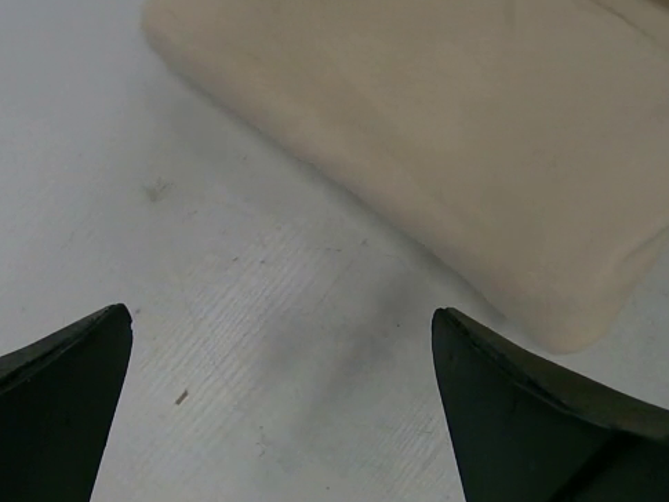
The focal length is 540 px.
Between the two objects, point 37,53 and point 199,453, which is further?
point 37,53

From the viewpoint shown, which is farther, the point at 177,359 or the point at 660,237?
the point at 177,359

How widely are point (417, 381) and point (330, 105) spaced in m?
0.17

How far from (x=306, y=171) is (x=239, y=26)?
0.09 meters

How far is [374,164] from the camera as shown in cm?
28.6

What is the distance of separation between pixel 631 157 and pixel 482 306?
0.11m

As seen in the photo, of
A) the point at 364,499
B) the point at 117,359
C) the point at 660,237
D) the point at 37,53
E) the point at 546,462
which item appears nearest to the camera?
the point at 546,462

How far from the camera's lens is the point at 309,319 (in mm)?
333

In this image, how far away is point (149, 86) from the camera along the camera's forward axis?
0.34m

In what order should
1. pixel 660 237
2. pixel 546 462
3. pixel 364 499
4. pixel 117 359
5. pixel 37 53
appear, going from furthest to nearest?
pixel 37 53 → pixel 364 499 → pixel 660 237 → pixel 117 359 → pixel 546 462

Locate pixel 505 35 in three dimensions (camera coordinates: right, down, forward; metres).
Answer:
(0.094, -0.119, 0.304)

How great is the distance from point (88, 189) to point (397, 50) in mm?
208

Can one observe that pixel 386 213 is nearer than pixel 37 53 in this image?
Yes

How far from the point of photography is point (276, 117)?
0.30 m

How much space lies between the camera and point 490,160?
29.2 cm

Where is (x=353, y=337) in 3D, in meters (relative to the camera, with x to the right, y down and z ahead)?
(0.011, 0.053, 0.333)

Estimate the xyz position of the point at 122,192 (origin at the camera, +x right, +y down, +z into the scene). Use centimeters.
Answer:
(-13.5, -3.7, 33.7)

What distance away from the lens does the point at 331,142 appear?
0.29m

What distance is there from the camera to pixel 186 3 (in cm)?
30.0

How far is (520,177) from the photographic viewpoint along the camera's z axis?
288 mm

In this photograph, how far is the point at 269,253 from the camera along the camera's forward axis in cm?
33.6

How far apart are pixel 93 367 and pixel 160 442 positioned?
228mm

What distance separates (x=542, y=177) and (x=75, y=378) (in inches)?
9.81
